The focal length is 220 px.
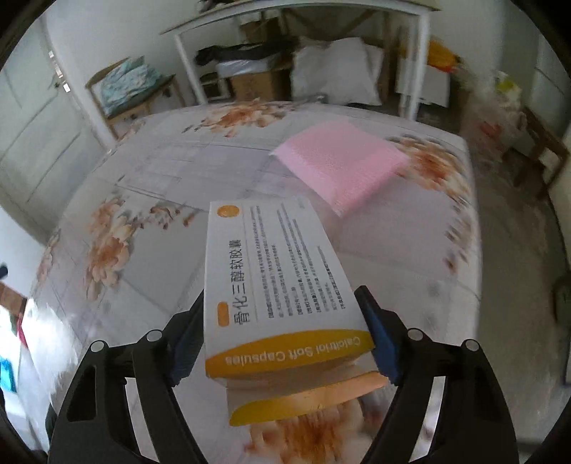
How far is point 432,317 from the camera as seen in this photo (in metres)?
0.129

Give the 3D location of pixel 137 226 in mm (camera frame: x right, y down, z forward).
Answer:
(-170, -15, 215)

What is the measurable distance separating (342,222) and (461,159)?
0.728 feet

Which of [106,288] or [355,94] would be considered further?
[355,94]

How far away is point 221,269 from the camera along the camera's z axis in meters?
0.094

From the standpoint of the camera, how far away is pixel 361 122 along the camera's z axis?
25.9 cm

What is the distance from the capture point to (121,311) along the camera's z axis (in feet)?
0.536

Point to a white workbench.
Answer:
[412,12]

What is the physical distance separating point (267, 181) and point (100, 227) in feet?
0.793

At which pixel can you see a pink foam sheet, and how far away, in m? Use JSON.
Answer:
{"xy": [342, 164], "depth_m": 0.187}

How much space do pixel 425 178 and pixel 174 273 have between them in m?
0.273

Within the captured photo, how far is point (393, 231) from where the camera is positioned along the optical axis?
172mm

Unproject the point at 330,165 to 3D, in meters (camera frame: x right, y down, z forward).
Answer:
(0.042, -0.066, 0.188)

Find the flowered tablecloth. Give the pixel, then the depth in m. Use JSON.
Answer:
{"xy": [160, 171], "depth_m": 0.261}

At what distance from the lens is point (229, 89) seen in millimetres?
1383

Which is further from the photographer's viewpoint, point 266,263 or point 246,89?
point 246,89

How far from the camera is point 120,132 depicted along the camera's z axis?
0.976 m

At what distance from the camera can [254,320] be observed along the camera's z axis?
7.7 centimetres

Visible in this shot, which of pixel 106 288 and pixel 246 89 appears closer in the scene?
pixel 106 288

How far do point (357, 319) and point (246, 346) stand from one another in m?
0.045
